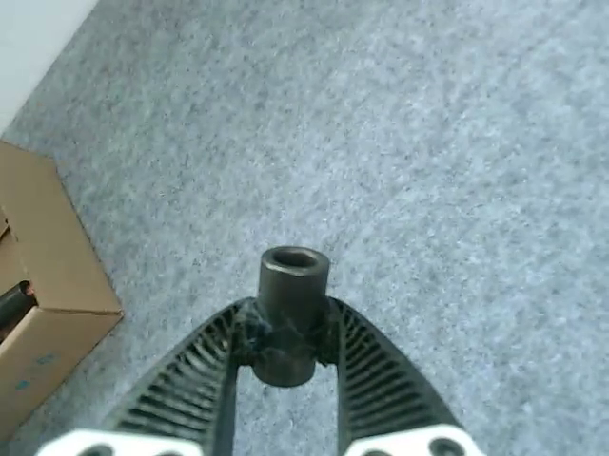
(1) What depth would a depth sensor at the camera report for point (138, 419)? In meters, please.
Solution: Approximately 0.076 meters.
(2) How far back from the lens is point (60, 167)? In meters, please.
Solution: Approximately 0.316 meters.
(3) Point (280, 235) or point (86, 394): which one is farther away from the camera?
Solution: Point (86, 394).
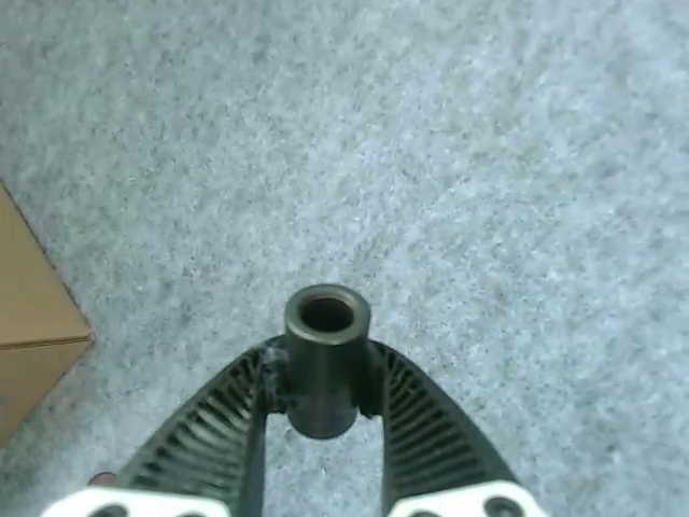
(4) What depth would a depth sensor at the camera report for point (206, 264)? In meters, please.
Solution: Approximately 0.206 meters.
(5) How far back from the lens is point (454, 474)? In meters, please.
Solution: Approximately 0.081 meters.
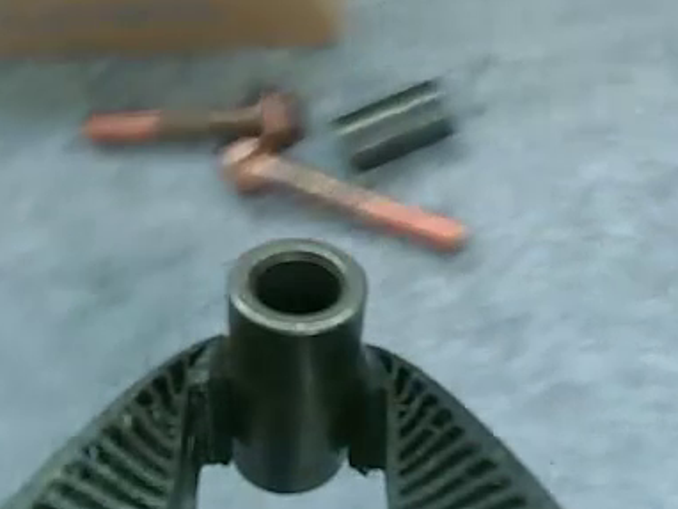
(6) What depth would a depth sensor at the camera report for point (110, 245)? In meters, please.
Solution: Approximately 0.254 meters.
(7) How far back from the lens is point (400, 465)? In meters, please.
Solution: Approximately 0.099 meters.
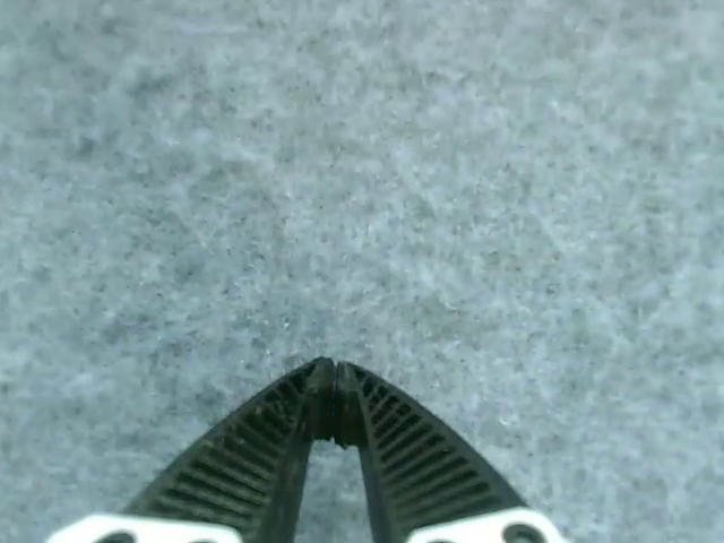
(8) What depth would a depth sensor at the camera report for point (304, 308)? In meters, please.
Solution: Approximately 0.143 meters.
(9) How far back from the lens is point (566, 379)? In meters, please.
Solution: Approximately 0.133 meters.
